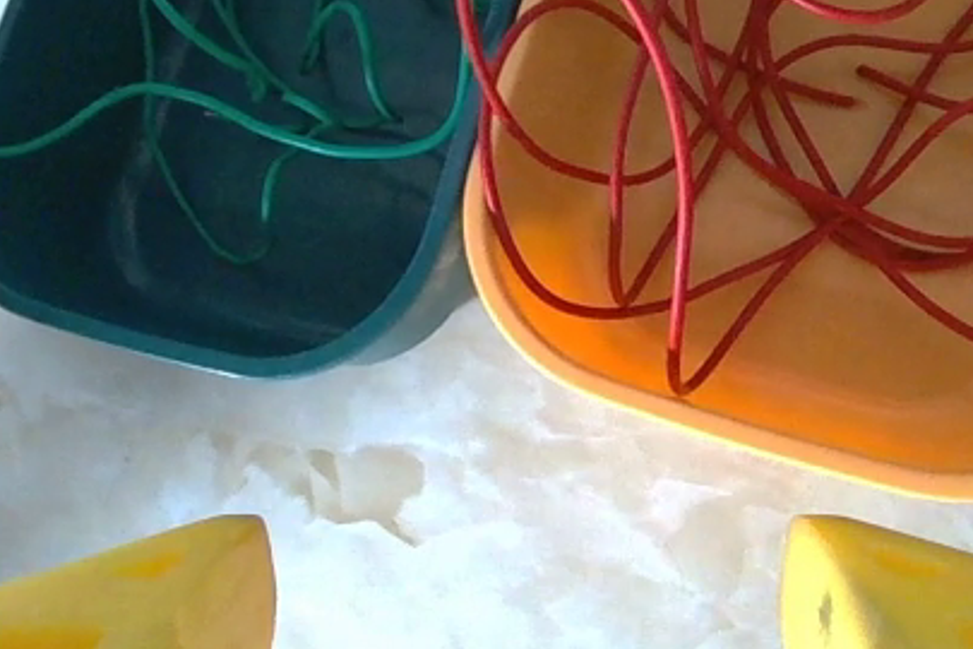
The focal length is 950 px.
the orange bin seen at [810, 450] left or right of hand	right
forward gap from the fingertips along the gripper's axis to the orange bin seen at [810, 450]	3.9 inches
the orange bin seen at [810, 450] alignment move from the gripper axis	2.6 inches right / 2.7 inches down
